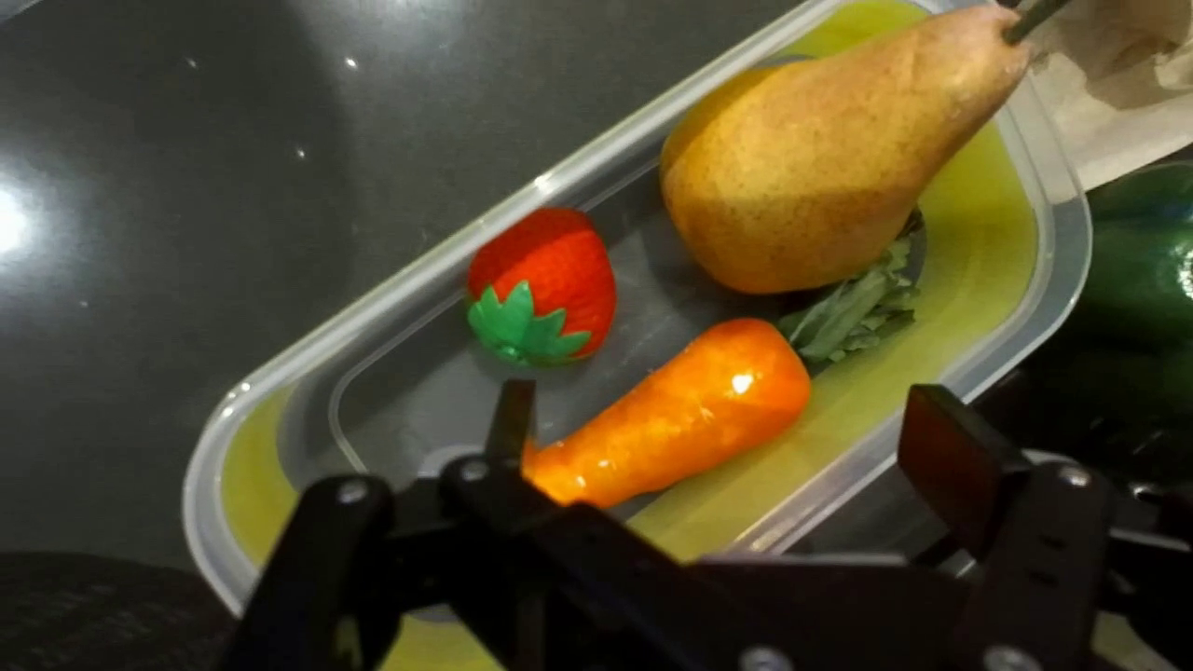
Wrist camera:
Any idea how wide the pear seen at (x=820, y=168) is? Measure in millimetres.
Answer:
Looks like 51 mm.
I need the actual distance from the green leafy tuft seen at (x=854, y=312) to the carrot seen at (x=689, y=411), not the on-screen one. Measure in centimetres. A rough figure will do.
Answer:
The distance is about 7 cm.
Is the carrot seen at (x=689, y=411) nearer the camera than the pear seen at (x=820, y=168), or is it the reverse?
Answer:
The nearer one is the pear.
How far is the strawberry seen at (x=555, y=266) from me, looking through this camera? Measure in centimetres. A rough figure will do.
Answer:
I'd say 18 cm.
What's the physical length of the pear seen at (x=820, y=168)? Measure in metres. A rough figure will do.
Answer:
Roughly 0.08 m.
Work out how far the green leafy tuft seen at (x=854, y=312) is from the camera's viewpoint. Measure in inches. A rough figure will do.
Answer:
Looks like 9 in.
